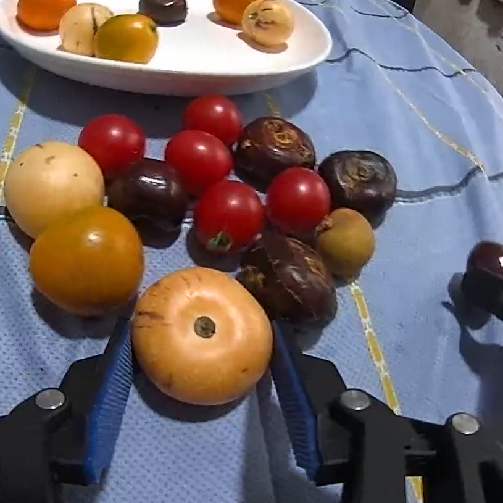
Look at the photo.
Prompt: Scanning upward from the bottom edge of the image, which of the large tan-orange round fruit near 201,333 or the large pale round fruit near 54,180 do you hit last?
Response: the large pale round fruit

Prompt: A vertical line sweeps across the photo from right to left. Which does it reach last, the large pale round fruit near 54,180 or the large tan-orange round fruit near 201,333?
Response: the large pale round fruit

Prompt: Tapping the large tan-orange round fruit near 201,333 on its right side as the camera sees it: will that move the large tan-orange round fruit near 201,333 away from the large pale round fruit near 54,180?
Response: no

